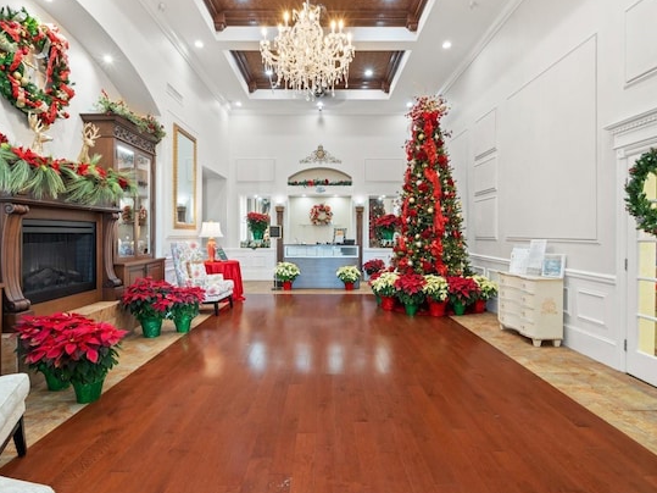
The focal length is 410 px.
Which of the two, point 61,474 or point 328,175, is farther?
point 328,175

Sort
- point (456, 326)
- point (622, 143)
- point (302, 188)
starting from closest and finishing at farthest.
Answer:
1. point (622, 143)
2. point (456, 326)
3. point (302, 188)

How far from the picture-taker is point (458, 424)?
2.69m

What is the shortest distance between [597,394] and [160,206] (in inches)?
238

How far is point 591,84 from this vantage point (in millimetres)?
4057

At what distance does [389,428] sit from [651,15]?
3826 mm

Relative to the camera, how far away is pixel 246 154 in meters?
10.8

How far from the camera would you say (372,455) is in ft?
7.56

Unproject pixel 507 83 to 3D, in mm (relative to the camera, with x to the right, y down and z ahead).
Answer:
(2559, -2327, 5838)

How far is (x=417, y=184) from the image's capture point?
6.64m

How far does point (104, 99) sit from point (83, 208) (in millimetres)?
1592

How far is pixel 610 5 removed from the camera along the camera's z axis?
149 inches

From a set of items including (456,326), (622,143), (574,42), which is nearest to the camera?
(622,143)

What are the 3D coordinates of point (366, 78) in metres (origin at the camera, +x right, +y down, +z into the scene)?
(0.87, -3.89, 9.45)

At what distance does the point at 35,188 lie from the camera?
3.45m

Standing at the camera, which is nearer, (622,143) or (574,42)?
(622,143)

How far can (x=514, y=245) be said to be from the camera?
5.68 meters

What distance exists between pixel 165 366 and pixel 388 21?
6.22 meters

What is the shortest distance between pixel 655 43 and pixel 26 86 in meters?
5.57

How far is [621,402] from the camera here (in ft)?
9.97

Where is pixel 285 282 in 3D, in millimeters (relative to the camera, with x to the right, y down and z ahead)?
(-957, 803, 9106)

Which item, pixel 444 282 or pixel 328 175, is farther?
pixel 328 175

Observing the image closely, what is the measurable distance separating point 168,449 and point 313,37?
4.82 m
